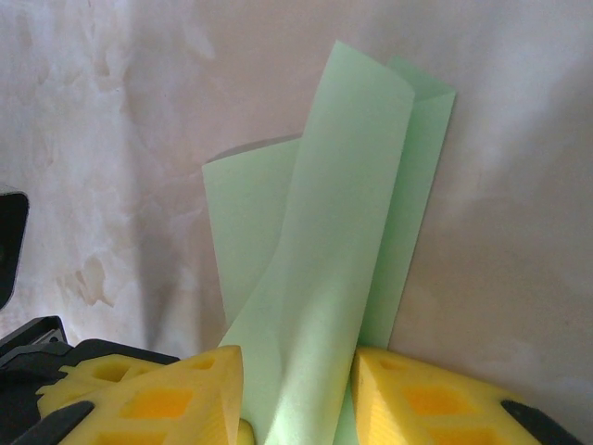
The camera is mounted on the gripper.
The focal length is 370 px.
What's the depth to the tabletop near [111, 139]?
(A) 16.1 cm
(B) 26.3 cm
(A)
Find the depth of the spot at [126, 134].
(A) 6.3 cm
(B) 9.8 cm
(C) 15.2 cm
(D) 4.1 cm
(C)
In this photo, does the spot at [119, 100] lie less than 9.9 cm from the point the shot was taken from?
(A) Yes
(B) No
(B)
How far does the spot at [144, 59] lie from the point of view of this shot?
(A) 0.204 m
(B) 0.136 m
(B)
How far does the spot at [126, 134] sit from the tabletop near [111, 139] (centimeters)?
1.4 cm
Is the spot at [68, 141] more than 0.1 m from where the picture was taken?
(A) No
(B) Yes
(B)
